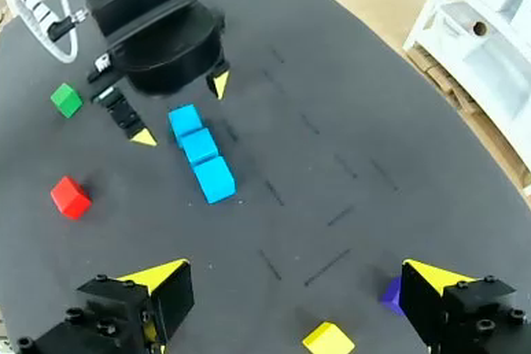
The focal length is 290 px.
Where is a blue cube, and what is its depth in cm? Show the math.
Pixel: (213, 176)
Endpoints: (207, 160), (224, 198)
Size in the image = √((224 - 207)² + (198 - 160)²) = 42 px
Real size ≈ 3.9 cm
Depth = focal length · real size / size in the image = 290 · 3.9 / 42 = 26.9 cm
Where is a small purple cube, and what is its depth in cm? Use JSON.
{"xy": [390, 299], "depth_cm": 24.2}
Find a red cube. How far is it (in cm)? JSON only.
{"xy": [70, 199], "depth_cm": 21.7}
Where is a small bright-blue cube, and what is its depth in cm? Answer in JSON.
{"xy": [198, 146], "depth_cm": 27.0}
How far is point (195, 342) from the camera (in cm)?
21.2
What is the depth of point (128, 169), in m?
0.274
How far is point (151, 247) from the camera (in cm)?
24.4
